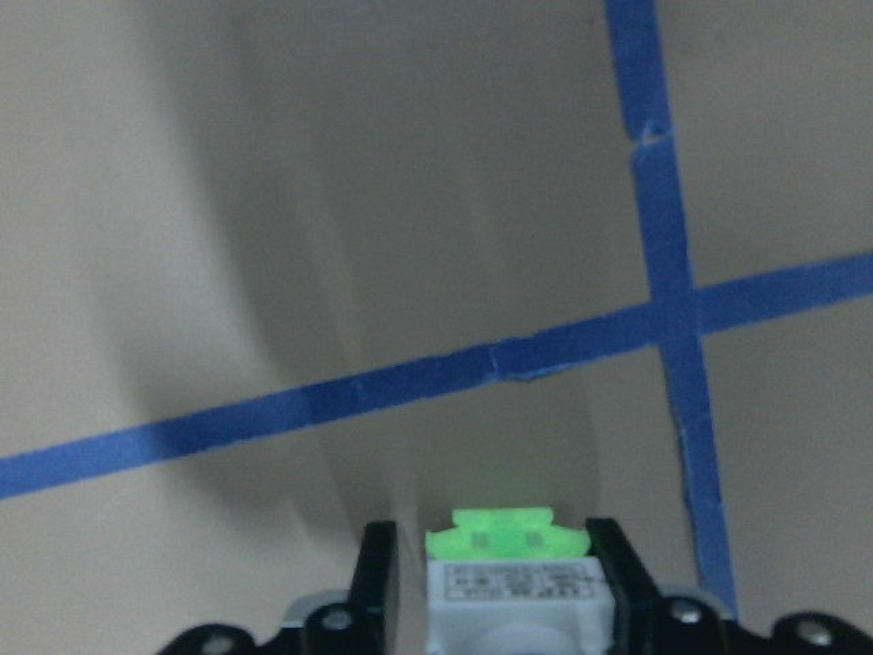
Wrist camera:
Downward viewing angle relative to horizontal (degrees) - 76°
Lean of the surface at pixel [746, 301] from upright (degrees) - 90°
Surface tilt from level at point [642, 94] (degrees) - 0°
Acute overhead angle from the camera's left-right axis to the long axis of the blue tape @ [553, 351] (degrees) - 15°
